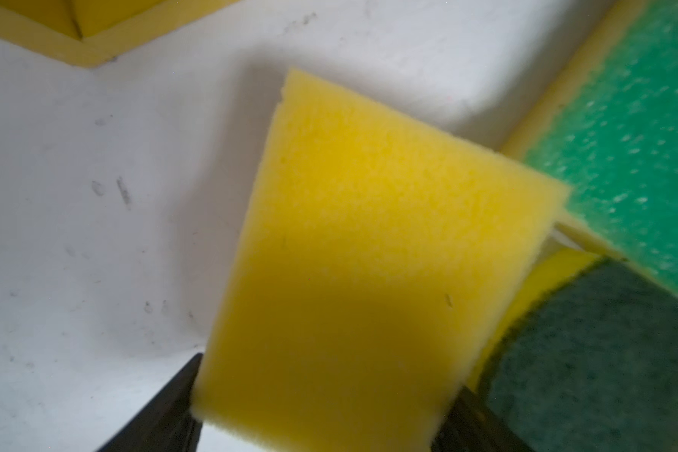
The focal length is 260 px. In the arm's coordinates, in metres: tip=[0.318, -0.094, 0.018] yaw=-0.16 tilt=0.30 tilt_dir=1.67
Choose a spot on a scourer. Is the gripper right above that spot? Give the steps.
Scourer: at (598, 134)
Spot straight below the gripper: (311, 347)
Offset right in the picture ≈ 0.074 m
Offset up in the picture ≈ 0.075 m
Picture right, in the arm's axes = (cos(yaw), sin(yaw)) = (cos(-0.16), sin(-0.16)) = (0.987, -0.159)
Picture up, in the arm's axes = (-sin(yaw), cos(yaw)) = (0.159, 0.987)
Move = offset right · picture right + offset up · picture up = 0.074 · (0.987, -0.159) + 0.075 · (0.159, 0.987) = (0.085, 0.062) m
Goal = tip + move = (0.318, -0.094) + (0.085, 0.062) = (0.403, -0.032) m
Distance to move = √(0.085² + 0.062²) = 0.105 m
Lined up (within 0.02 m)? 0.105 ≥ 0.02, so no
